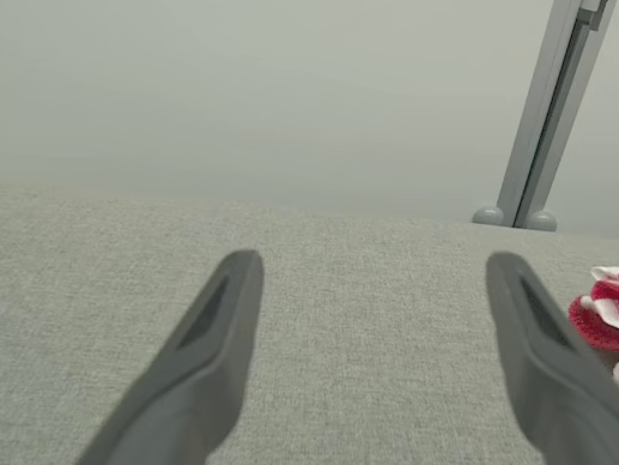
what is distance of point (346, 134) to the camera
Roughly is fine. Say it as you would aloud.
sixty-nine centimetres
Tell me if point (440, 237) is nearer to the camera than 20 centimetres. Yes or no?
no
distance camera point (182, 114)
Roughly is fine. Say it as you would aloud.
seventy centimetres
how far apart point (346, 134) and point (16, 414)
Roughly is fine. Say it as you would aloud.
fifty-one centimetres
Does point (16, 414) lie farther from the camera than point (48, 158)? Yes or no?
no
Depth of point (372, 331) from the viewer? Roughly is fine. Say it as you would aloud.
thirty centimetres
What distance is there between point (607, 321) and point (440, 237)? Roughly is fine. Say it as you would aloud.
sixteen centimetres
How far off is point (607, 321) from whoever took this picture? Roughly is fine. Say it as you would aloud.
twenty-six centimetres
